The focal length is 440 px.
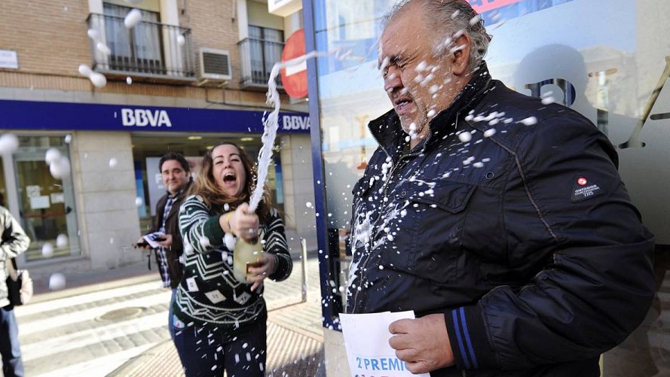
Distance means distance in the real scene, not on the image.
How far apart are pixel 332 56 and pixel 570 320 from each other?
253 centimetres

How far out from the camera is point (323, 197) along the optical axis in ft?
10.9

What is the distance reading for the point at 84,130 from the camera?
32.1ft

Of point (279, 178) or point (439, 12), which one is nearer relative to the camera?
point (439, 12)

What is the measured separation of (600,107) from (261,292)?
6.78 ft

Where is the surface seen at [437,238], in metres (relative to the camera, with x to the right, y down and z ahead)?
(0.30, 0.14, 1.27)

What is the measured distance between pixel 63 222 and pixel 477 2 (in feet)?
35.1

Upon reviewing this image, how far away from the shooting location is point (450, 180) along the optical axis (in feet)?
4.27

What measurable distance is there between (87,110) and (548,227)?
10.7 metres

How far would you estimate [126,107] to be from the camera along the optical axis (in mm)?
10230

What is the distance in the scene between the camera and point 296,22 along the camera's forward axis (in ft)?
44.5

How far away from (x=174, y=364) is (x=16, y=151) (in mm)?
7557

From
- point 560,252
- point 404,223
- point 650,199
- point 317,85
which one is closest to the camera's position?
point 560,252

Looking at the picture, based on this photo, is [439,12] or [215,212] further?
[215,212]

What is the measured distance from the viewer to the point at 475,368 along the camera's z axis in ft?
4.01

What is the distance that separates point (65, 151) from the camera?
9.97 meters

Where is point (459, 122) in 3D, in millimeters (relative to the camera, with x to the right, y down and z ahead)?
(400, -214, 1407)

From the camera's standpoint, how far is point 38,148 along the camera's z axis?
9.62 meters

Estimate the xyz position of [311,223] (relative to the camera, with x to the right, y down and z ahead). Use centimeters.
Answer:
(-60, 91, 1119)

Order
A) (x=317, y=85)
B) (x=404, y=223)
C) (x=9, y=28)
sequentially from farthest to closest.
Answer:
(x=9, y=28) > (x=317, y=85) > (x=404, y=223)

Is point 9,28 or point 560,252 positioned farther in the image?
point 9,28

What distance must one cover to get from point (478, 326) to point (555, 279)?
0.23 meters

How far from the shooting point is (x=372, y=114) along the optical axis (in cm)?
296
